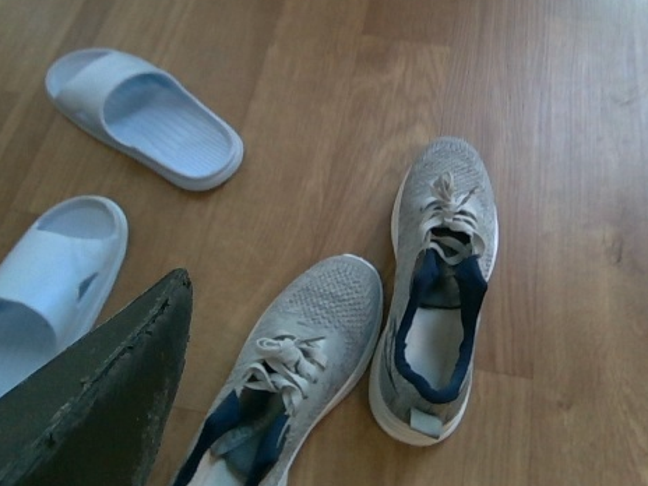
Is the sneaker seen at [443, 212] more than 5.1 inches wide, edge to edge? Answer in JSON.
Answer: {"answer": false}
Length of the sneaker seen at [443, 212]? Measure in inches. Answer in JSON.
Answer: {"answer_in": 10.5}
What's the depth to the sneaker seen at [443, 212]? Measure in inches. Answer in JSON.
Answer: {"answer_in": 18.3}
